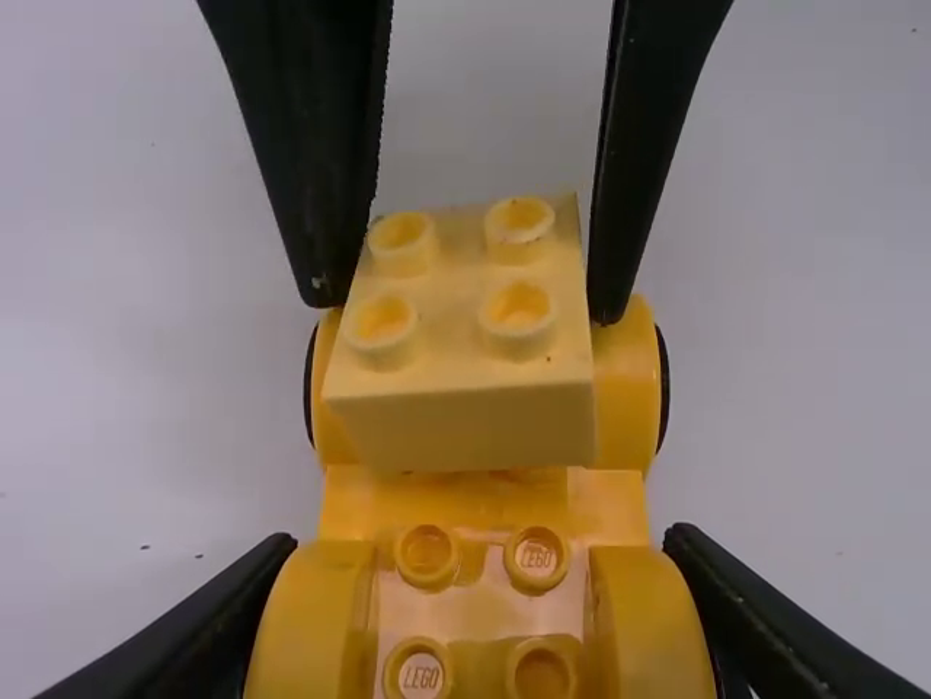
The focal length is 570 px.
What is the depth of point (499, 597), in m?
0.08
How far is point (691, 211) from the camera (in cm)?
15.0
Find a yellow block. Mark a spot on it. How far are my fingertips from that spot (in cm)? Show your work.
Where the fingertips would meet: at (480, 561), depth ≈ 9.5 cm
Yellow block: at (460, 370), depth ≈ 6.8 cm
Ahead = object depth − fingertip depth = 6.8 − 9.5 = -2.7 cm
Right of the fingertips ≈ -0.3 cm
Down from the fingertips ≈ -3.3 cm
Straight-line distance = √(ahead² + right² + down²) = √((-2.7)² + (-0.3)² + (-3.3)²) = 4.3 cm
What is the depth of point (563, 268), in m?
0.08
